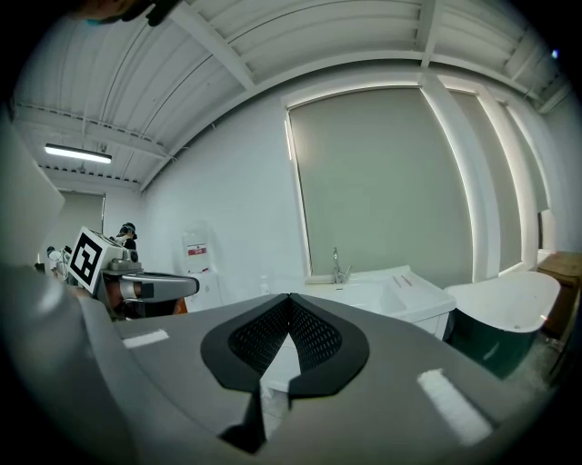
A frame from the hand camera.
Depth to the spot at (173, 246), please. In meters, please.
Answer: 1.706m
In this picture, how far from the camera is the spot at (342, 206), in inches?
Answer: 41.7in
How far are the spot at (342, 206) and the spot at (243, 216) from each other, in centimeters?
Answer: 86.7cm
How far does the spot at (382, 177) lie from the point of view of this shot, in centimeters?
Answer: 94.8cm
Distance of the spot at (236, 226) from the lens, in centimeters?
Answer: 123.5cm
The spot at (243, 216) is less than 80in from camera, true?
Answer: yes
